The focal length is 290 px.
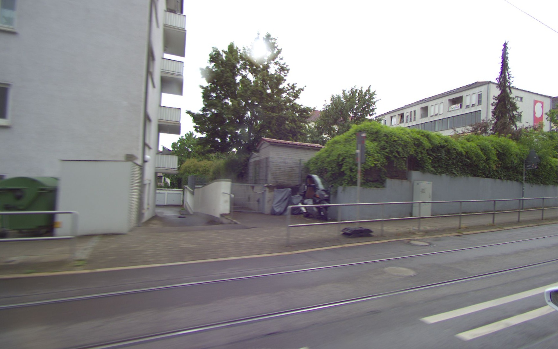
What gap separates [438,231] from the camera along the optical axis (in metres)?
8.58

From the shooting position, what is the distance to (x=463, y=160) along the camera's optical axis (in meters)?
13.9

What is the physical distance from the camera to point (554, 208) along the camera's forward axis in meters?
15.6

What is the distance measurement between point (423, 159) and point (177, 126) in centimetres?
1515

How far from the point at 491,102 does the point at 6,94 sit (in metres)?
26.9

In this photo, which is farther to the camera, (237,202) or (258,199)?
(237,202)

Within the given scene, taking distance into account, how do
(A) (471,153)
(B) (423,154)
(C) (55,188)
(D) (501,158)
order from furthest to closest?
(D) (501,158), (A) (471,153), (B) (423,154), (C) (55,188)

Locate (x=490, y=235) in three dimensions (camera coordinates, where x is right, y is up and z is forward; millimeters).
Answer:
(6078, -1649, 8320)

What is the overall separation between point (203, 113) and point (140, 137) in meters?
9.08

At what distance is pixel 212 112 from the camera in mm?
21320

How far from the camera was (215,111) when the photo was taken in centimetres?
2032

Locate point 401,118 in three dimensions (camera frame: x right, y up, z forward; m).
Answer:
(25.87, 11.97, 61.35)

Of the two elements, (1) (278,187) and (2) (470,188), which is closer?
(1) (278,187)

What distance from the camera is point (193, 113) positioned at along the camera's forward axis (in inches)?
748

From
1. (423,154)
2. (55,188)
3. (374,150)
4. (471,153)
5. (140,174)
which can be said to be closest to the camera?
(55,188)

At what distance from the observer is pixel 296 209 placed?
1331 centimetres

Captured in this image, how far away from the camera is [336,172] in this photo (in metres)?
11.9

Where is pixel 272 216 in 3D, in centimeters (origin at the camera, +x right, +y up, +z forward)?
(-32, -144, 1085)

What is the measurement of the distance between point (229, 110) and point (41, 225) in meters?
11.5

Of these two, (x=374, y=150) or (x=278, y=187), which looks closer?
(x=374, y=150)

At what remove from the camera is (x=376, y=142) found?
451 inches

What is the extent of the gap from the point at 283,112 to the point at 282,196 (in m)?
7.72

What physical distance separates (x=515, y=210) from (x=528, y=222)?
148 inches
